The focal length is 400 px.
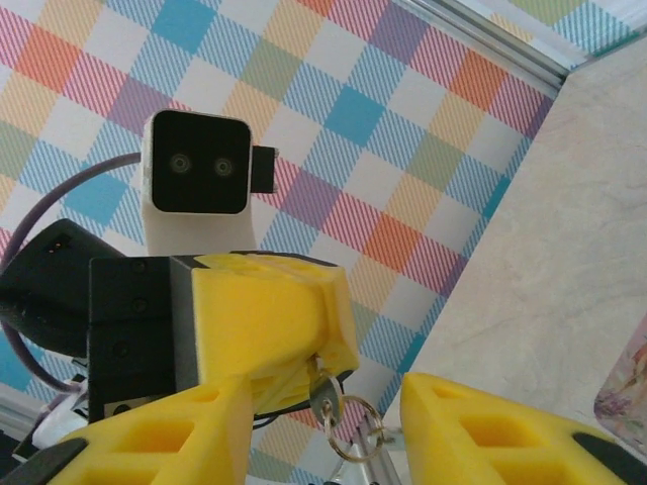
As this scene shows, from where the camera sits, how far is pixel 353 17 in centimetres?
72.2

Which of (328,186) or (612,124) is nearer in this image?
(612,124)

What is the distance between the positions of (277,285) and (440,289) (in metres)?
0.720

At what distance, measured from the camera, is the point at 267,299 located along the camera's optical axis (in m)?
0.101

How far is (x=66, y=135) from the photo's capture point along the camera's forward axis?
2.286 feet

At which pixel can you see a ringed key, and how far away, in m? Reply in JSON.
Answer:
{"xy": [326, 392], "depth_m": 0.105}

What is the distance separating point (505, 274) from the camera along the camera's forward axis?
1.862 feet

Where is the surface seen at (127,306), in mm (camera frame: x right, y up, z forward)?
(-71, -23, 147)

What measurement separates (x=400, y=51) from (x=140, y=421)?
2.595ft

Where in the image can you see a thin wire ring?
(356, 429)

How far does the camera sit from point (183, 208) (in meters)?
0.170

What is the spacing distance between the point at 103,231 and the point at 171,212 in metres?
0.639

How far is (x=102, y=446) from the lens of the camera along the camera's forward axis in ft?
0.207

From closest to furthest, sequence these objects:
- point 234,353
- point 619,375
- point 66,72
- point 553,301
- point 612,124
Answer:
point 234,353 → point 619,375 → point 553,301 → point 612,124 → point 66,72

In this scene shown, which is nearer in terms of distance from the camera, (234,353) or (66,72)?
(234,353)

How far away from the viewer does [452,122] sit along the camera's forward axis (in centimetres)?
75.1

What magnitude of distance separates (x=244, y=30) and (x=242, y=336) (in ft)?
2.425

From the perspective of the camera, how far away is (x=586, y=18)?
0.602 meters

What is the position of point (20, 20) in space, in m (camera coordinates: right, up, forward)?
(-0.512, 0.383, 0.678)
